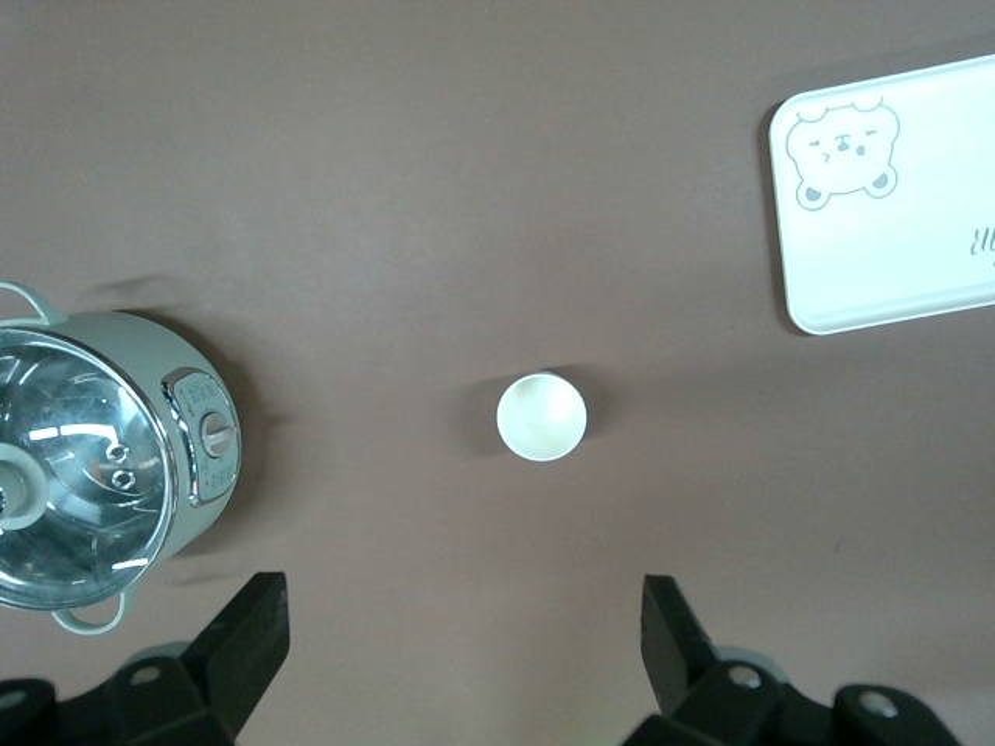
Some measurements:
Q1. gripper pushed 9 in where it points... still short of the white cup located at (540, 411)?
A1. Yes.

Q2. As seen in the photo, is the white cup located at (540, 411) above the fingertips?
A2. Yes.

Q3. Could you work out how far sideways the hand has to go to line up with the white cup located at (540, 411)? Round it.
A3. 0.05 m to the right.

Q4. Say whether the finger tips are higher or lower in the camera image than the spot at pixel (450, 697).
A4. Higher.

